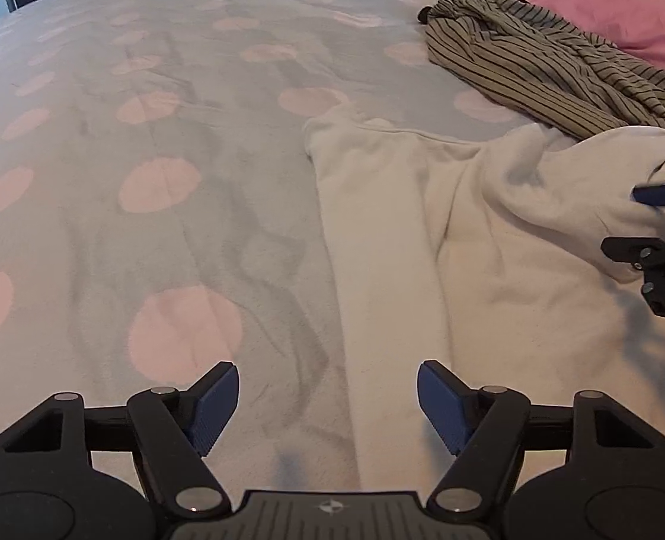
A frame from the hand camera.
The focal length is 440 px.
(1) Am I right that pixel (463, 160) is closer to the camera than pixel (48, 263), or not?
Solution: No
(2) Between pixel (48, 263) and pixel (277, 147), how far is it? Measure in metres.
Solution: 0.216
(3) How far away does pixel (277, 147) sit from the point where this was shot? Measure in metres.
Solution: 0.374
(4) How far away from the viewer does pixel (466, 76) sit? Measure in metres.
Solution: 0.452
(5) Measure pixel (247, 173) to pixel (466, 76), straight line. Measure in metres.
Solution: 0.280
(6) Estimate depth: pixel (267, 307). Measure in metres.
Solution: 0.267
